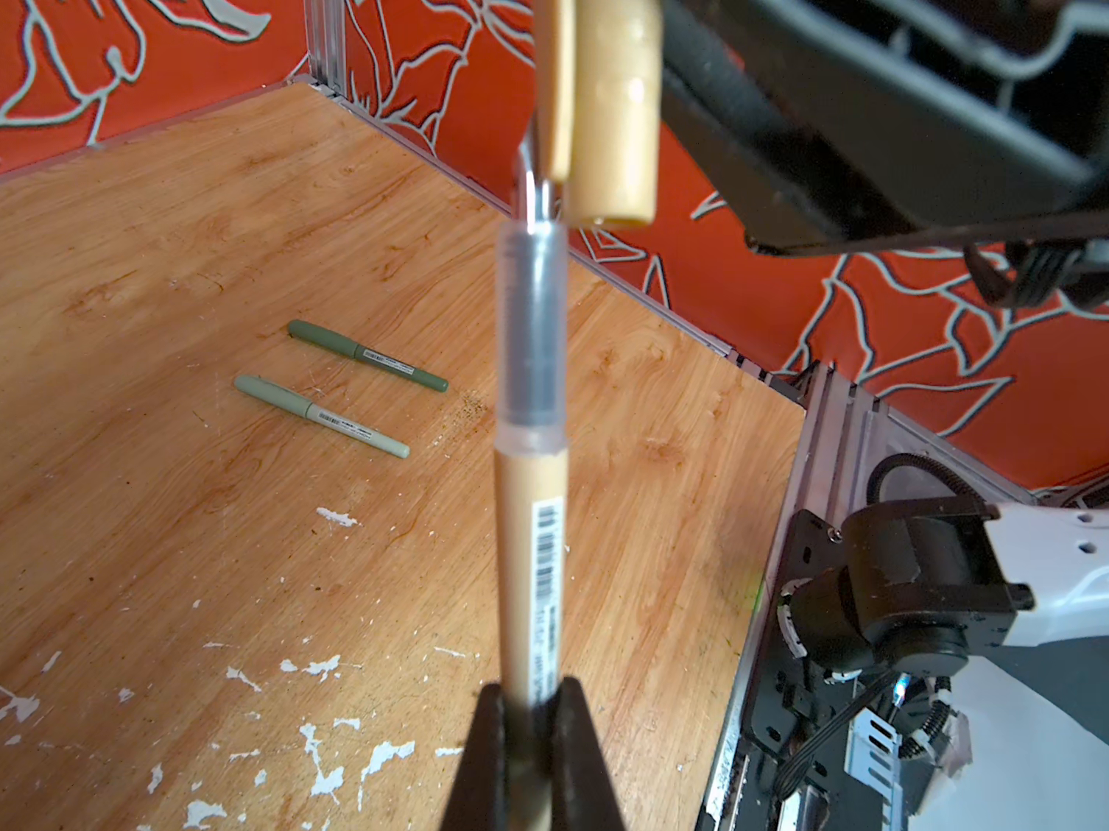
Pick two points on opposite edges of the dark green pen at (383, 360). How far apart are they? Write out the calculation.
True size ≈ 14.1 cm
Opposite edges: (288, 324), (448, 385)
Apparent size = sqrt((448 - 288)^2 + (385 - 324)^2) = 171 px
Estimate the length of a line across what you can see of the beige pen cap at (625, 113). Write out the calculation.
True size ≈ 1.1 cm
Opposite edges: (573, 111), (659, 115)
Apparent size = sqrt((659 - 573)^2 + (115 - 111)^2) = 86 px
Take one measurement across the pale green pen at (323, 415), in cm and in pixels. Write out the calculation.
True size ≈ 13.9 cm
Opposite edges: (236, 379), (410, 451)
Apparent size = sqrt((410 - 236)^2 + (451 - 379)^2) = 188 px
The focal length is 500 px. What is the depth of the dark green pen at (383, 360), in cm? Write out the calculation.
Distance from the camera = focal length * true size / apparent size = 500 * 14.1 / 171 = 41.2 cm
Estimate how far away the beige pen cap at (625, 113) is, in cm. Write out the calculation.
Distance from the camera = focal length * true size / apparent size = 500 * 1.1 / 86 = 6.4 cm
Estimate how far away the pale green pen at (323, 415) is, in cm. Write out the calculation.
Distance from the camera = focal length * true size / apparent size = 500 * 13.9 / 188 = 37.0 cm
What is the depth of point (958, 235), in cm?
8.1
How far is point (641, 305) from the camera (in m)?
0.554
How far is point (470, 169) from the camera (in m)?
0.669
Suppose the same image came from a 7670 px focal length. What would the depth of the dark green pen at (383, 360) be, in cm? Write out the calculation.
Distance from the camera = focal length * true size / apparent size = 7670 * 14.1 / 171 = 632.4 cm
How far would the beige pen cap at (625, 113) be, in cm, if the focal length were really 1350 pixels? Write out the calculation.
Distance from the camera = focal length * true size / apparent size = 1350 * 1.1 / 86 = 17.3 cm
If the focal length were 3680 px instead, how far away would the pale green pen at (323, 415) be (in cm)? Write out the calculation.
Distance from the camera = focal length * true size / apparent size = 3680 * 13.9 / 188 = 272.1 cm
